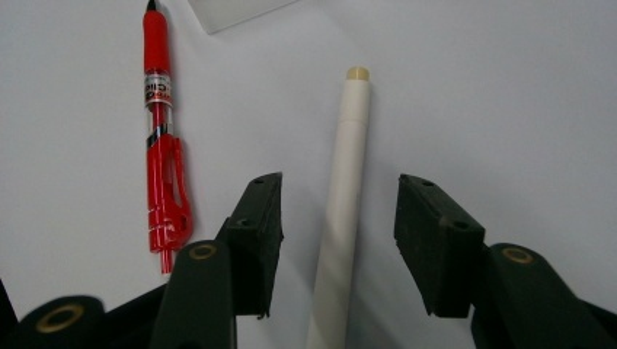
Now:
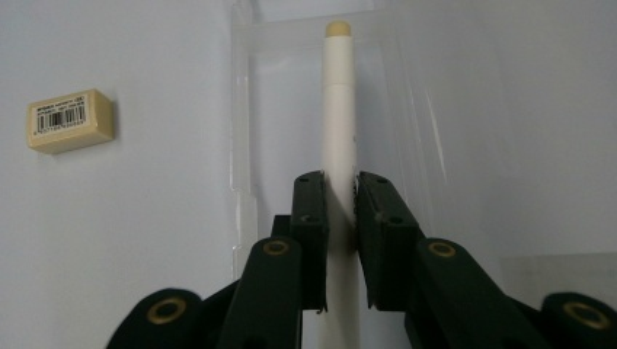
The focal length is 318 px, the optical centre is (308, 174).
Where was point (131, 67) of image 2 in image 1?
out of view
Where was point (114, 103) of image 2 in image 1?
out of view
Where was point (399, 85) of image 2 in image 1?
out of view
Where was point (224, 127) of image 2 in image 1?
out of view
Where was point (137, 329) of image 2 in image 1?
on the gripper
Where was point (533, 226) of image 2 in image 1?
out of view
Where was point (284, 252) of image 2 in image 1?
on the gripper
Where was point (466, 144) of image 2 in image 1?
out of view
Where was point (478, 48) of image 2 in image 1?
out of view
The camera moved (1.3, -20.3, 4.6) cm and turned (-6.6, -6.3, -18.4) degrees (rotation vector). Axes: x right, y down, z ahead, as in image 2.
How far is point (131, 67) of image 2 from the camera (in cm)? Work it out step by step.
Match in image 1: out of view, so can't triangulate
Depth ≈ 16.3 cm
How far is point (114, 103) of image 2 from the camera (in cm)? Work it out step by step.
Match in image 1: out of view, so can't triangulate
Depth ≈ 15.8 cm
